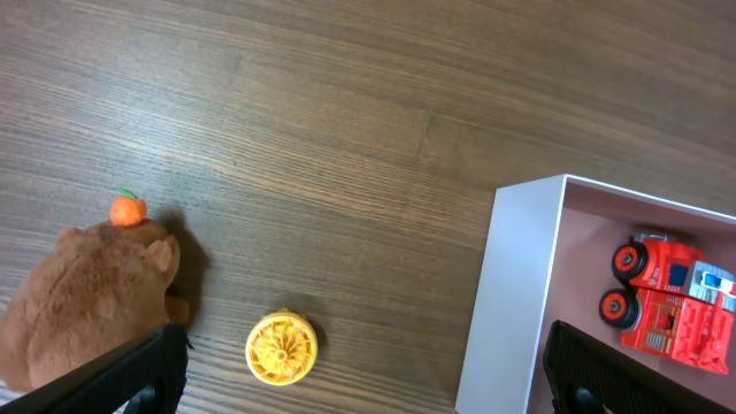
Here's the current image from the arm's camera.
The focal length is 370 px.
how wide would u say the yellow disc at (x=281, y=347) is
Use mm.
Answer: 53 mm
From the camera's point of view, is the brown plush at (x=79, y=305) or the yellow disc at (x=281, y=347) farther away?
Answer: the yellow disc
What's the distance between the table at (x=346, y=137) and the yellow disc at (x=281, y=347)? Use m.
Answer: 0.171 m
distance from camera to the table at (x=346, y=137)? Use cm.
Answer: 31.2 cm
